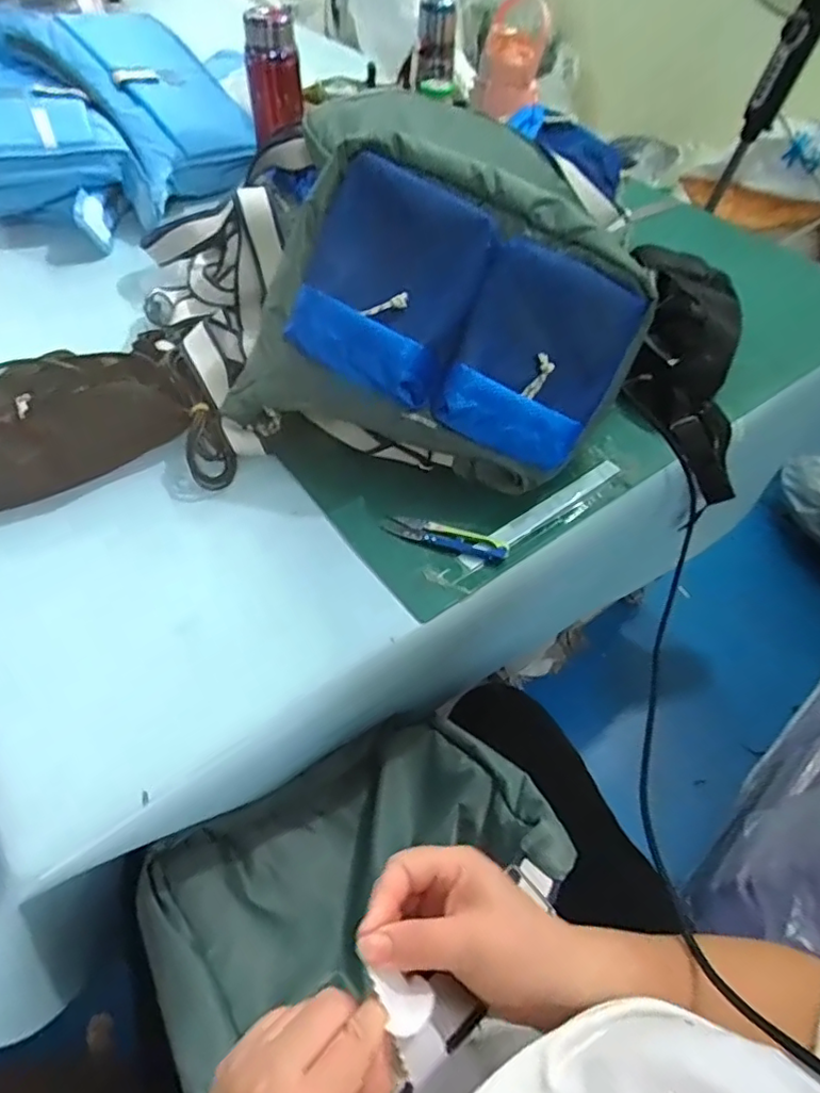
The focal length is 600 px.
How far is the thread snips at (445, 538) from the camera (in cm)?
56.8
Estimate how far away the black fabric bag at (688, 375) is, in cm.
70.9
